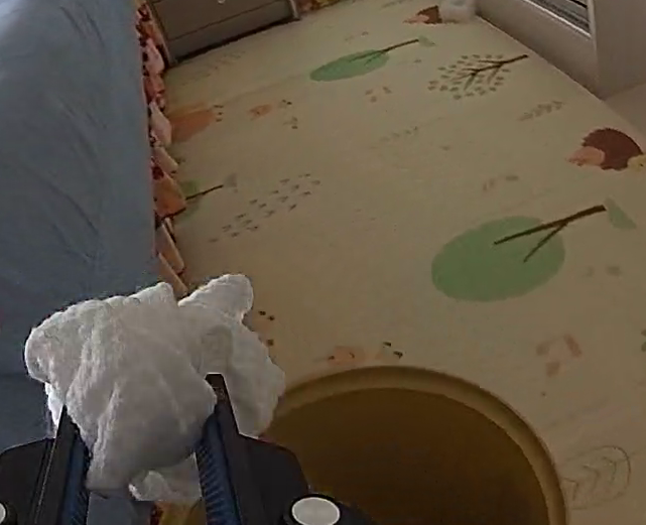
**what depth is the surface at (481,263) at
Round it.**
That's 0.90 metres.

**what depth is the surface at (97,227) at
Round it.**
That's 0.59 metres.

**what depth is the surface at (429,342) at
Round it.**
That's 0.82 metres.

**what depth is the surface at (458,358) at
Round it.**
That's 0.79 metres.

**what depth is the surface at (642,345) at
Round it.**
That's 0.73 metres.

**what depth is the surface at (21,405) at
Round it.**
That's 0.34 metres.

